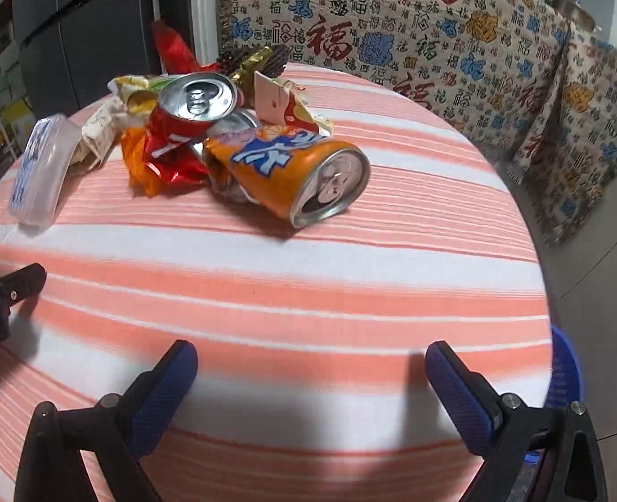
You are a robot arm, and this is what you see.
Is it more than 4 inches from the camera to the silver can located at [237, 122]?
yes

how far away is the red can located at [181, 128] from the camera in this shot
5.8 inches

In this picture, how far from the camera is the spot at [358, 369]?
4.6 inches

